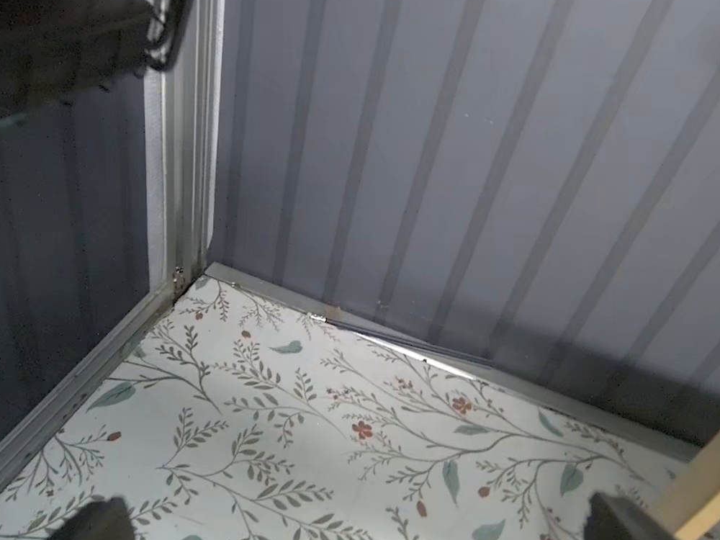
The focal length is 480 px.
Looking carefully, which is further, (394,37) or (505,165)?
(505,165)

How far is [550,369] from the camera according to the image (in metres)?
0.473

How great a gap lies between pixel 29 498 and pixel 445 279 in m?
0.338

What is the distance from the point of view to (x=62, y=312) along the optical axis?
1.144 ft

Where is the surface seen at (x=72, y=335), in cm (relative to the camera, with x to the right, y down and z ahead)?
(-22.1, 4.7, 37.1)

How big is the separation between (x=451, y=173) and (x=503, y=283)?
0.357 ft

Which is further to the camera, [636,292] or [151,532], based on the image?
[636,292]

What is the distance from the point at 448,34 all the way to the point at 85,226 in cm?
29.1

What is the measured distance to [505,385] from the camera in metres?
0.454

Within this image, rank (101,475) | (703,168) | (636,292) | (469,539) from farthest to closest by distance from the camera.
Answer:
(636,292) → (703,168) → (469,539) → (101,475)

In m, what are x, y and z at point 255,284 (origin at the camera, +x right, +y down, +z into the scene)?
(-0.105, 0.013, 0.490)

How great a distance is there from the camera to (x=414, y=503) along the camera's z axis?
335 millimetres

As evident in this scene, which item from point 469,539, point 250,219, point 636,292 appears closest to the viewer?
point 469,539

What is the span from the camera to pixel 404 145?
0.393m

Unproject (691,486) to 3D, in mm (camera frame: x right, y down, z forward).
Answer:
(138, 84, 209)

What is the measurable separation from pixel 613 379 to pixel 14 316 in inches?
19.11

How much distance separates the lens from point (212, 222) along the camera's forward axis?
482 mm

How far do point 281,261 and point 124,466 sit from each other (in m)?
0.230

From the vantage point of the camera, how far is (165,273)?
1.561 ft

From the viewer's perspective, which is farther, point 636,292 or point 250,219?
point 250,219

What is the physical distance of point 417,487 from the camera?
34.4 centimetres

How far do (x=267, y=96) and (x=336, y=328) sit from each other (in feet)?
0.649

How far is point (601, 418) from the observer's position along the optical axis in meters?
0.450
